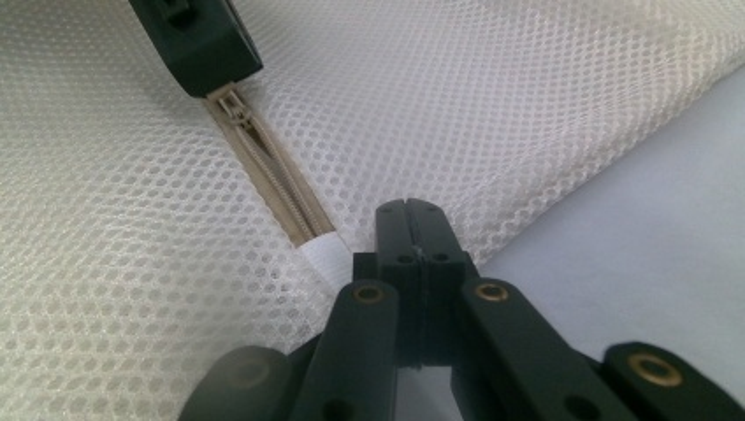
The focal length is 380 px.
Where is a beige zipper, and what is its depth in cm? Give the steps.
Pixel: (278, 179)
Endpoints: (249, 176), (285, 153)
Span in pixels = sqrt((285 - 249)**2 + (176 - 153)**2) = 43 px
Real span ~ 1.3 cm
Depth = focal length * real span / span in pixels = 380 * 1.3 / 43 = 11.5 cm
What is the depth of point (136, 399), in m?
0.081
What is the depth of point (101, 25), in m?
0.167
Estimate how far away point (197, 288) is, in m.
0.092
